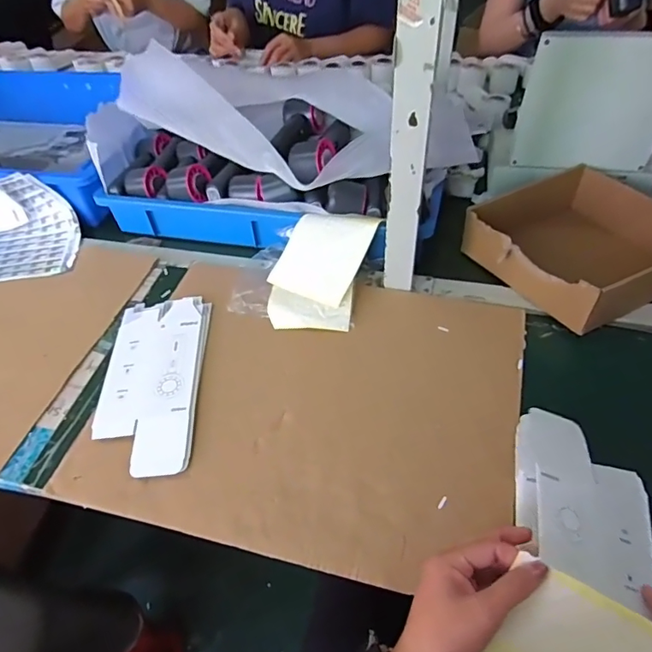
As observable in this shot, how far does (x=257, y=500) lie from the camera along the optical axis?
511 millimetres

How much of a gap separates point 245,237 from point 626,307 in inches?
22.27

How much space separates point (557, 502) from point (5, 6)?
8.953ft

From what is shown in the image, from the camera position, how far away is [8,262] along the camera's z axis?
2.720ft

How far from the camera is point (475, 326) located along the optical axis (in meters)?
0.663

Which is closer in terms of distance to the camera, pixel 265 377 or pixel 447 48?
pixel 265 377

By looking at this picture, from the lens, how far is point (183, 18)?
1.606 meters

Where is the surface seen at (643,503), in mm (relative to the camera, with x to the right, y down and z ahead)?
(315, 179, 469)

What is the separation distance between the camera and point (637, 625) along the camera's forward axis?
33.5 cm

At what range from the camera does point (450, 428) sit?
564 millimetres

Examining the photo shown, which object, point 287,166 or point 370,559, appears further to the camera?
point 287,166

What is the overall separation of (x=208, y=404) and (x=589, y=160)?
0.713m

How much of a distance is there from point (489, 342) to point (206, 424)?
0.379 metres

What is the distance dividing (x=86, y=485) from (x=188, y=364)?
0.621 feet

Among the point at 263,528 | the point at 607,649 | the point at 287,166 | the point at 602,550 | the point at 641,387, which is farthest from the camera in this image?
the point at 287,166

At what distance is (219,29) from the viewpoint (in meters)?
1.256

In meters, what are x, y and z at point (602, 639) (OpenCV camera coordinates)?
(0.206, 0.235, 0.337)

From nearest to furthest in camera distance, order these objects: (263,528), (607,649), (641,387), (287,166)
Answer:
1. (607,649)
2. (263,528)
3. (641,387)
4. (287,166)

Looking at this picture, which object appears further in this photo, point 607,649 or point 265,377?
point 265,377

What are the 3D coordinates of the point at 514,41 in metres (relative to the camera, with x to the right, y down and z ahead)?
(0.444, -0.655, 1.267)

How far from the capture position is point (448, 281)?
0.743 m

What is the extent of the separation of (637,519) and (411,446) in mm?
227

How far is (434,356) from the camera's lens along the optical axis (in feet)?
2.090
